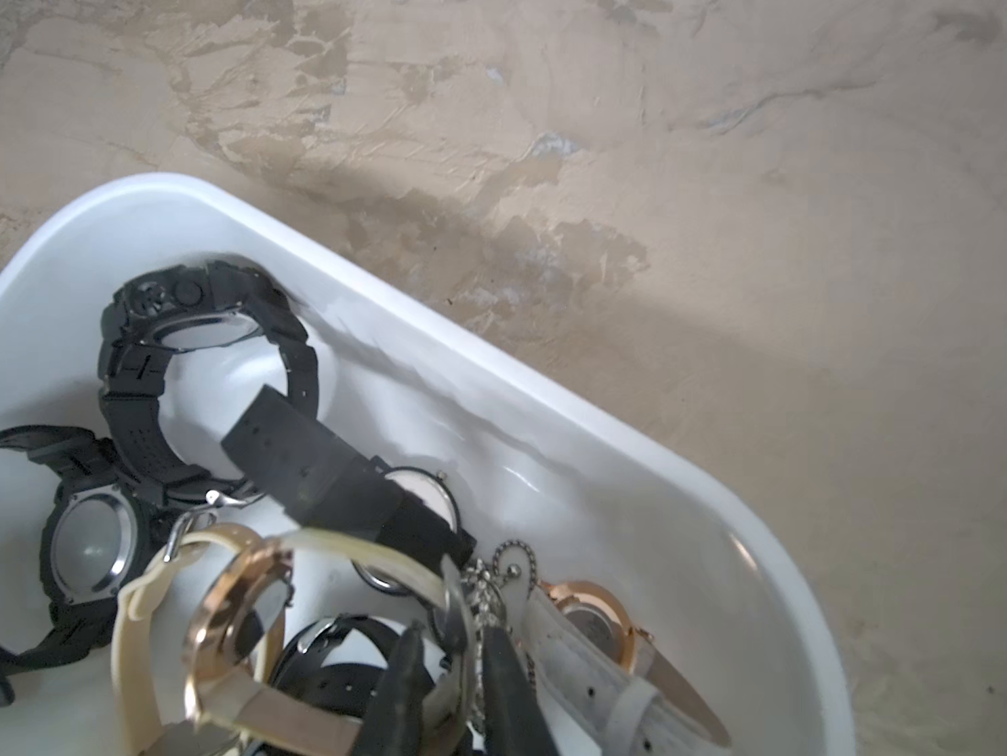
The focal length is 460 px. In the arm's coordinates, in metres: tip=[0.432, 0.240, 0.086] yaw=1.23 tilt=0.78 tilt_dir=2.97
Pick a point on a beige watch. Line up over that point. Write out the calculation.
Beige watch: pixel (178, 754)
Where the gripper would land: (459, 658)
Gap right in the image: about -0.097 m
Gap up in the image: about -0.037 m
Image right, in the arm's axes = (cos(yaw), sin(yaw)) = (cos(1.23), sin(1.23)) = (0.334, 0.942)
Image up, in the arm's axes = (-sin(yaw), cos(yaw)) = (-0.942, 0.334)
Move = gap right * image right + gap up * image up = -0.097 * (0.334, 0.942) + (-0.037) * (-0.942, 0.334) = (0.002, -0.104) m
Goal = tip + move = (0.432, 0.240) + (0.002, -0.104) = (0.434, 0.136) m
Distance to move = sqrt(0.002^2 + (-0.104)^2) = 0.104 m
Lined up before moving (within 0.02 m)? 0.104 >= 0.02, so no
